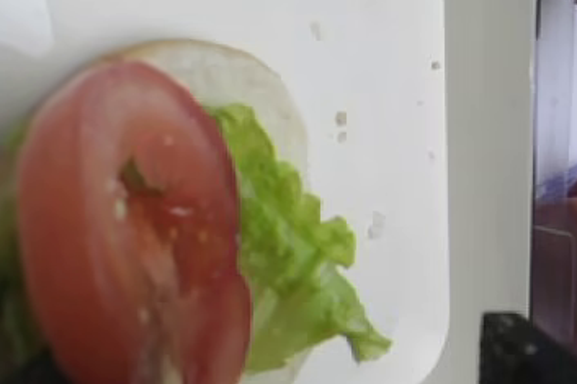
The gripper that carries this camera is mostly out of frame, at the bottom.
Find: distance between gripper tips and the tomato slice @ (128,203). Around 38 mm to the tomato slice @ (128,203).
